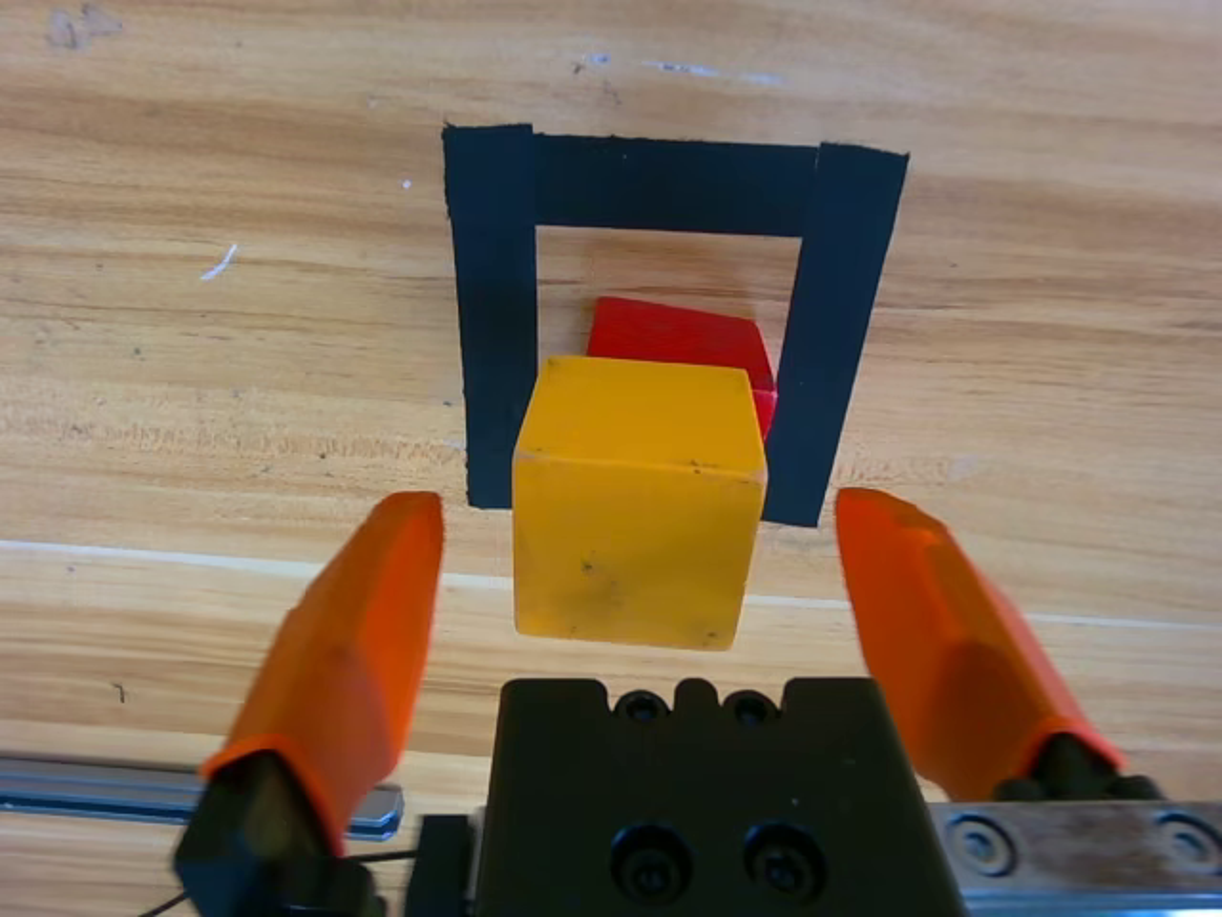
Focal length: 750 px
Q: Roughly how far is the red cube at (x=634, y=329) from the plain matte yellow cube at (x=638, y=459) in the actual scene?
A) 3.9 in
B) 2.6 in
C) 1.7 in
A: B) 2.6 in
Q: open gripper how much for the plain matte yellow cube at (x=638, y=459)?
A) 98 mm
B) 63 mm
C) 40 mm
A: C) 40 mm
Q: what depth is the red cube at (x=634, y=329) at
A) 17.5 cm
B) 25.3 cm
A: A) 17.5 cm
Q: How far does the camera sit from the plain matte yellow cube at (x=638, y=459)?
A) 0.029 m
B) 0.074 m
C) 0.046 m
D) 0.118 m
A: D) 0.118 m
